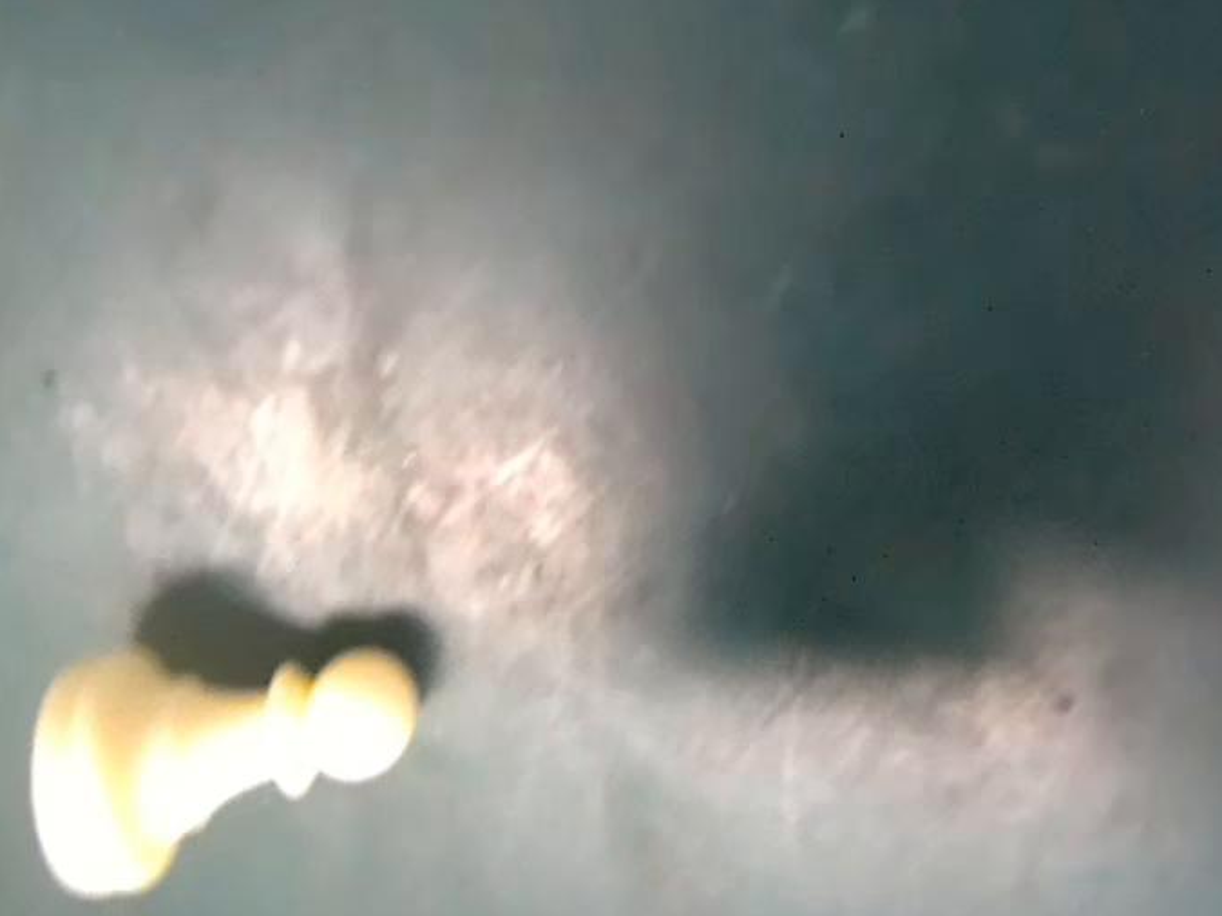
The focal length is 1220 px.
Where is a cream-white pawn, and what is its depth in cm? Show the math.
Location: (149, 743)
Edge pixels: (35, 814), (375, 648)
Span in the image = √((375 − 35)² + (814 − 648)²) = 378 px
Physical span ≈ 3.8 cm
Distance = focal length × physical span ÷ span in the image = 1220 × 3.8 ÷ 378 = 12.3 cm
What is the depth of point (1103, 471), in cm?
11.9
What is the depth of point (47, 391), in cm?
12.8
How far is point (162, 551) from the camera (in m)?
0.131
